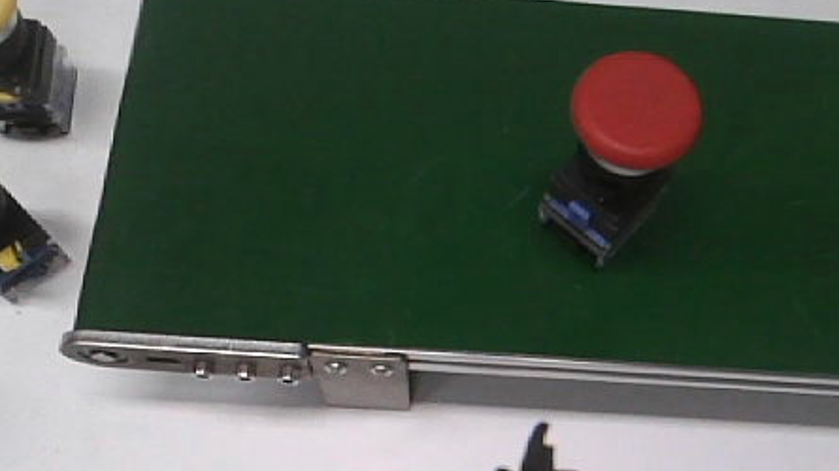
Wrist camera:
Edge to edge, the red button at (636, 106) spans 4 centimeters.
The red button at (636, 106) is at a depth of 27 centimeters.
